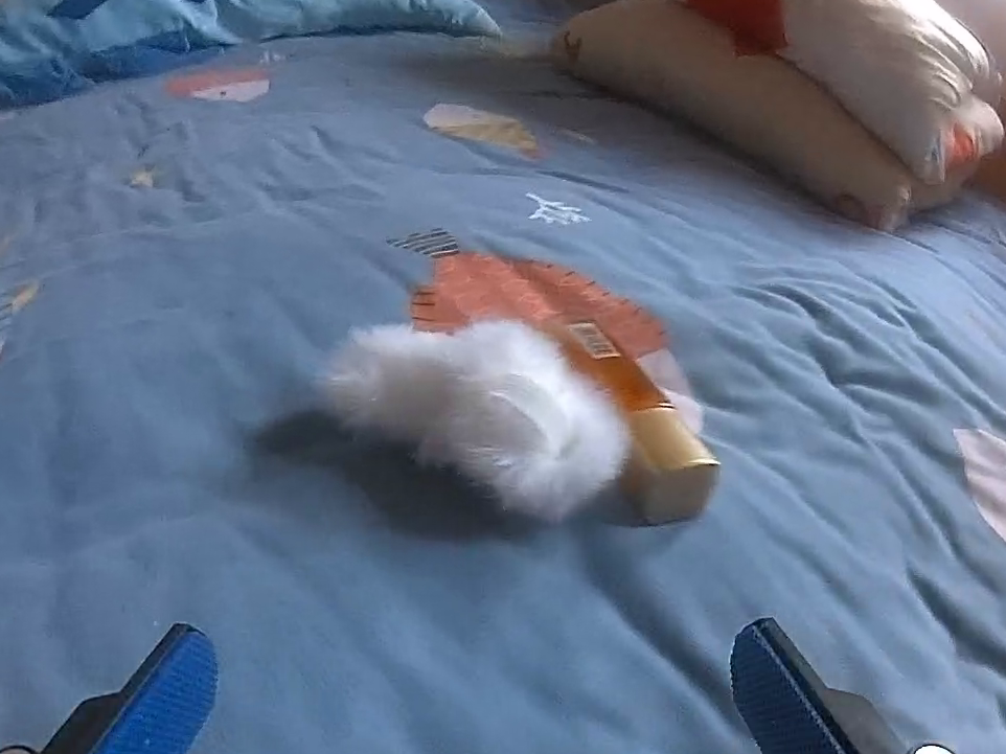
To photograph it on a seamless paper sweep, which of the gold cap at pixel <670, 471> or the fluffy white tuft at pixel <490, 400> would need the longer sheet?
the fluffy white tuft
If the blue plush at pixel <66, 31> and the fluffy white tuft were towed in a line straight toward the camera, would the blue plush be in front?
no
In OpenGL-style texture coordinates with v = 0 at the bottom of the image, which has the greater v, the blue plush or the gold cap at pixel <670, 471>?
the blue plush
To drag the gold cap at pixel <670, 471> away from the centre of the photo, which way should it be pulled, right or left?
right
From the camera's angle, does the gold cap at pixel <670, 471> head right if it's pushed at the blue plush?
no
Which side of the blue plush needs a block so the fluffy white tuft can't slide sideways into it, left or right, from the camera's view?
right
